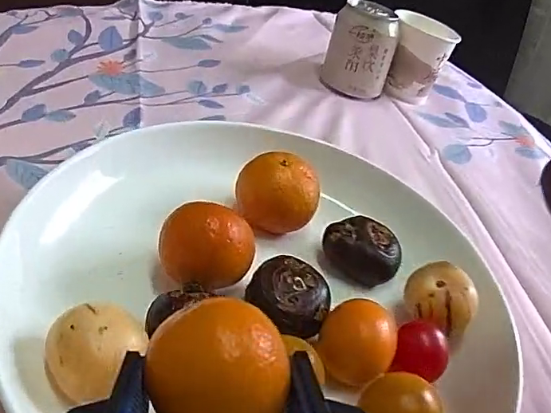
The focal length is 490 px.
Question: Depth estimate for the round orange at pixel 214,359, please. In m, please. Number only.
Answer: 0.102

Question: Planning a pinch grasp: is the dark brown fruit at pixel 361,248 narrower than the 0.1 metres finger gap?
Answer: Yes

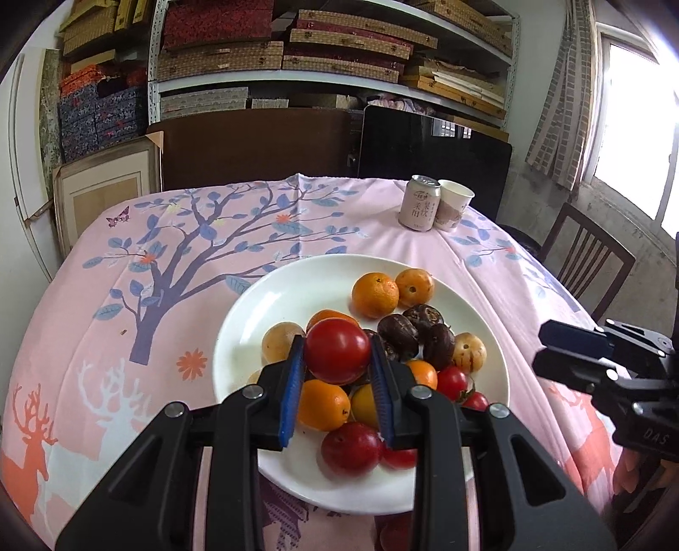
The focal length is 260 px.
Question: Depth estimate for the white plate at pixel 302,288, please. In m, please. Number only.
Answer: 0.271

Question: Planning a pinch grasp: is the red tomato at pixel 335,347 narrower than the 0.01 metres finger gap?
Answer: No

